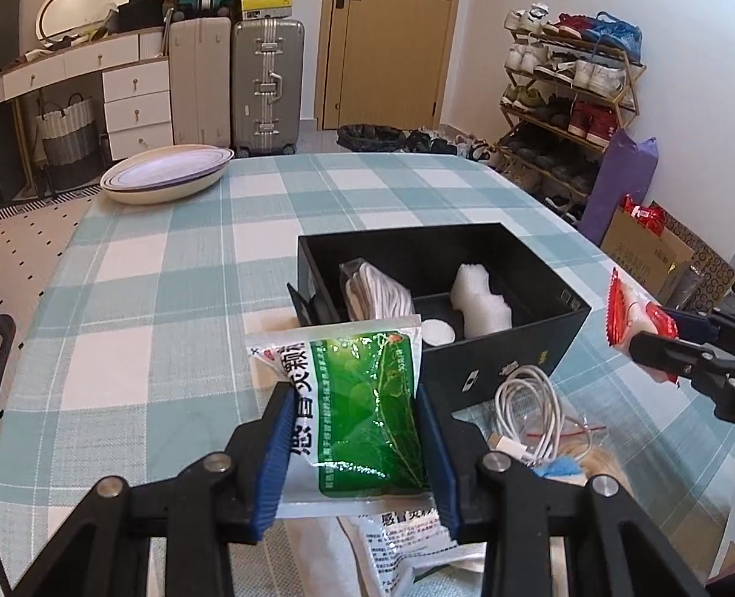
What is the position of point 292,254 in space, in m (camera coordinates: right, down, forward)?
(-0.074, -0.043, 0.362)

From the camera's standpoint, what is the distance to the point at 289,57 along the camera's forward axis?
4.837 ft

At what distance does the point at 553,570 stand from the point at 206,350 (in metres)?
0.261

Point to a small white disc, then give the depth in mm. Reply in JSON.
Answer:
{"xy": [437, 332], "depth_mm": 289}

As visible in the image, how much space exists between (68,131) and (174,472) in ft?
6.383

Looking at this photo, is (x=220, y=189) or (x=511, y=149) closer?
(x=220, y=189)

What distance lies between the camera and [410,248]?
28.6cm

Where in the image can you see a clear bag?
(575, 439)

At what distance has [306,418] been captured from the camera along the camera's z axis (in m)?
0.110

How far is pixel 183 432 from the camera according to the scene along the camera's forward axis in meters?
0.200

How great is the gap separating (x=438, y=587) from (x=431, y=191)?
49.7cm

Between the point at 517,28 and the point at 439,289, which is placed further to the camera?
the point at 517,28

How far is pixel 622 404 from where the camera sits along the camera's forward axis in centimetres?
25.2

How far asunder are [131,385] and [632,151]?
1.520m

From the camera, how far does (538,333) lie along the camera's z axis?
214 mm

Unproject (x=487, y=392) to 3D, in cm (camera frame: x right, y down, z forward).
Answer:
(8.2, 6.4, 23.8)

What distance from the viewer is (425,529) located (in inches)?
6.70

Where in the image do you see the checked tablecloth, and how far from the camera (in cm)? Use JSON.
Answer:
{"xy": [149, 287], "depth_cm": 29.6}

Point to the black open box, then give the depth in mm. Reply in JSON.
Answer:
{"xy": [507, 359], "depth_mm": 218}

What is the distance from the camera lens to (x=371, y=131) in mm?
1359

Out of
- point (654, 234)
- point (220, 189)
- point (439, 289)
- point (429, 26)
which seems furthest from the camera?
point (429, 26)
